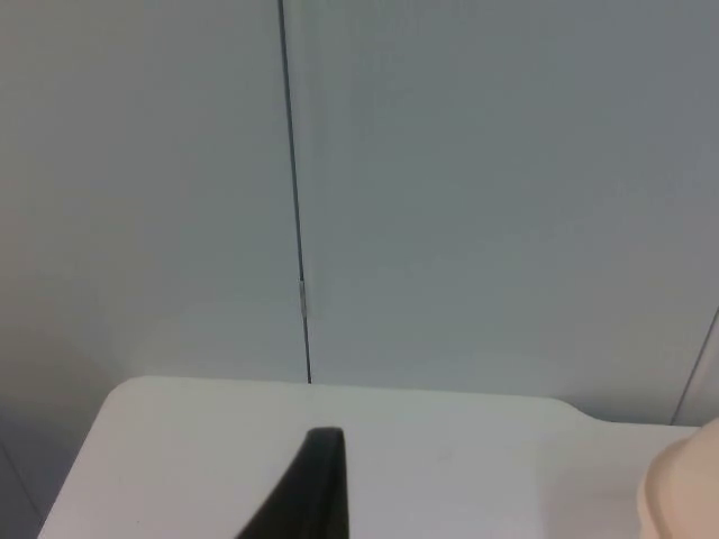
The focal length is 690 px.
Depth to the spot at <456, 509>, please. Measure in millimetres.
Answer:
It's roughly 642 millimetres from the lens.
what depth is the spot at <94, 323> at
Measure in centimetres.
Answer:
Around 72.4 centimetres.
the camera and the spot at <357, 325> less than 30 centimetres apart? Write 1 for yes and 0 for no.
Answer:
0
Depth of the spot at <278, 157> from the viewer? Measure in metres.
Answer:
Estimated at 0.581 metres.
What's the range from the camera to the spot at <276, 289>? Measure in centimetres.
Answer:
Approximately 67.6 centimetres.
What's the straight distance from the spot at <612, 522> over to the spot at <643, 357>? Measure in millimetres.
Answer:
They're about 168 millimetres apart.
